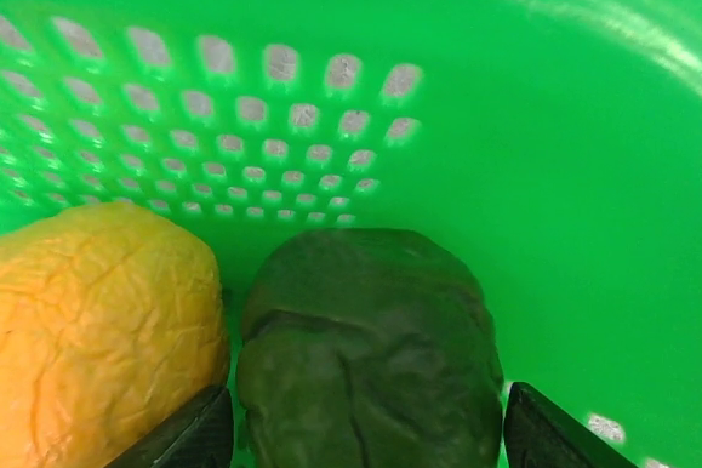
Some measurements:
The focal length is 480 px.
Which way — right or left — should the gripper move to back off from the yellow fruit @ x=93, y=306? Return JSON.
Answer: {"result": "right"}
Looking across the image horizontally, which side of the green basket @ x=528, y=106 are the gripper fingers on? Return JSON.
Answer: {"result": "left"}
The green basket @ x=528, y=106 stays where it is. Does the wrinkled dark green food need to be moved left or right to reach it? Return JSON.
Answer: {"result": "right"}
